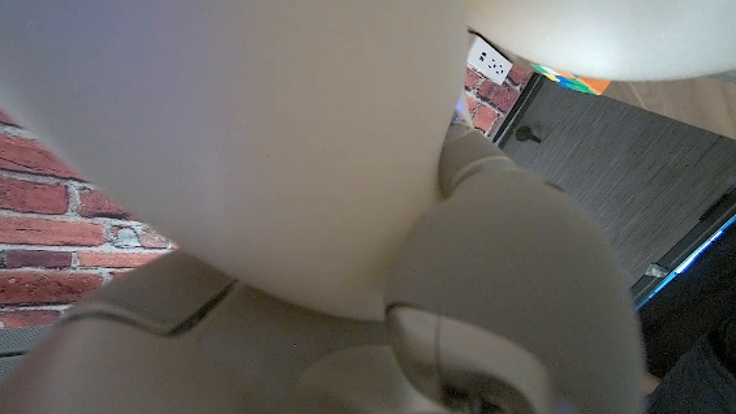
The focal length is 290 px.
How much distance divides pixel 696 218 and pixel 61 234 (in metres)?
1.956

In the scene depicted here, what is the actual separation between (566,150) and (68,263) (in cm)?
196.3

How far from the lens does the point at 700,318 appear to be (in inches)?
44.10

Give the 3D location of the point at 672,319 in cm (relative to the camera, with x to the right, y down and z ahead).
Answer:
(123.2, 42.2, 116.3)

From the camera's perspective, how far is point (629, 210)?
4.302ft

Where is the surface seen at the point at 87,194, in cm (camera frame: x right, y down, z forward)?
(-48.0, -1.9, 49.3)

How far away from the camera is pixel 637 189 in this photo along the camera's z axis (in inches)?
51.37

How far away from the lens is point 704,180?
1161 mm

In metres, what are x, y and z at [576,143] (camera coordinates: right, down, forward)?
(1.087, -0.302, 1.535)

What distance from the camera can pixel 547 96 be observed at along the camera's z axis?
1.685m

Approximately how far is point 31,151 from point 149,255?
0.825ft

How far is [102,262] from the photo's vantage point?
57.6cm

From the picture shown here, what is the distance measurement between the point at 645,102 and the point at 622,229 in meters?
1.196

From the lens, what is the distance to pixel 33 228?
48.5 cm

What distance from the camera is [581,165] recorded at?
1499 mm

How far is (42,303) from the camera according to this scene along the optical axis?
547mm
